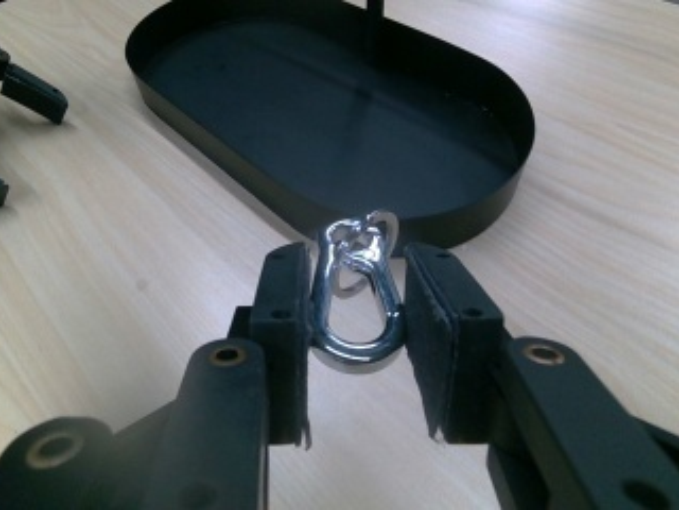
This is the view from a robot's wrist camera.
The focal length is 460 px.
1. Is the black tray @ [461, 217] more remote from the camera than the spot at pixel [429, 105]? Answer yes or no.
No
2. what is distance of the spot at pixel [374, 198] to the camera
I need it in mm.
Approximately 255 millimeters
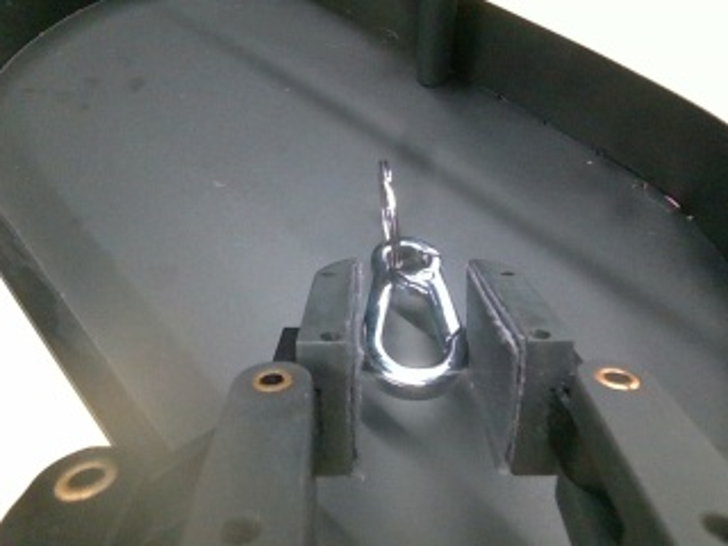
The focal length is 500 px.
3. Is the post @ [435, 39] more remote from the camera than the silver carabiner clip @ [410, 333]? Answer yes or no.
Yes
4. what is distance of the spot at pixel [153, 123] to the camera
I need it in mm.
Approximately 179 millimeters
